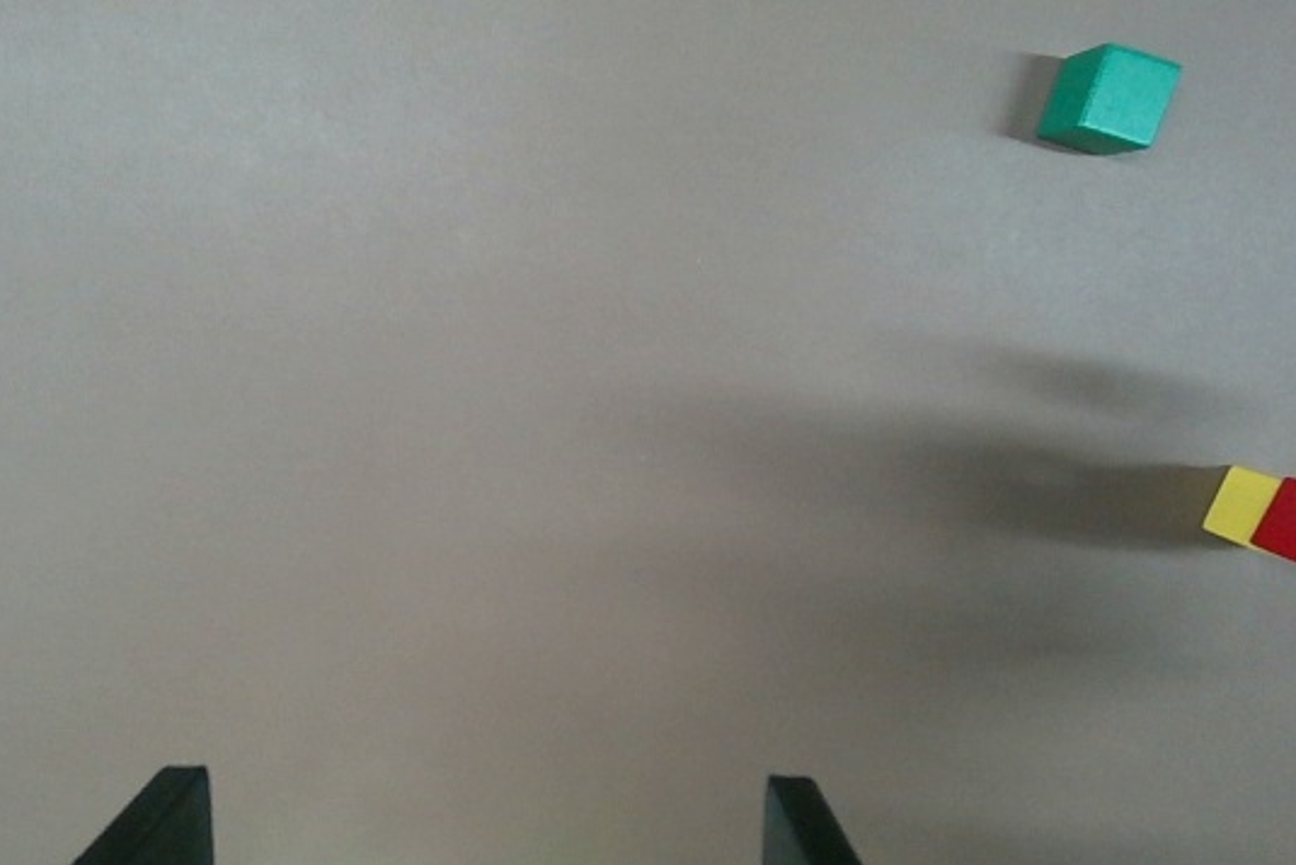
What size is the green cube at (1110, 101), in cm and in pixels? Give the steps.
Real size: about 6.5 cm
Edges: (1055, 83), (1161, 118)
Size in the image = sqrt((1161 - 1055)^2 + (118 - 83)^2) = 112 px
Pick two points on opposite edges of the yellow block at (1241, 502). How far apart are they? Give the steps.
Real size: about 5.0 cm
Edges: (1226, 539), (1255, 472)
Size in the image = sqrt((1255 - 1226)^2 + (539 - 472)^2) = 73 px
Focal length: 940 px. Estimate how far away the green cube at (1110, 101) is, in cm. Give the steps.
Depth = focal length * real size / size in the image = 940 * 6.5 / 112 = 54.6 cm
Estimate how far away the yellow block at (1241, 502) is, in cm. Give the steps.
Depth = focal length * real size / size in the image = 940 * 5.0 / 73 = 64.4 cm
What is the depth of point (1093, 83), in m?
0.558
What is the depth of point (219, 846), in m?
0.722
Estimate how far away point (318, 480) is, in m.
0.653
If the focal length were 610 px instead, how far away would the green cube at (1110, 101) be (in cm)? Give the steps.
Depth = focal length * real size / size in the image = 610 * 6.5 / 112 = 35.4 cm
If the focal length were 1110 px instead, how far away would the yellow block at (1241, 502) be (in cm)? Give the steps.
Depth = focal length * real size / size in the image = 1110 * 5.0 / 73 = 76.0 cm
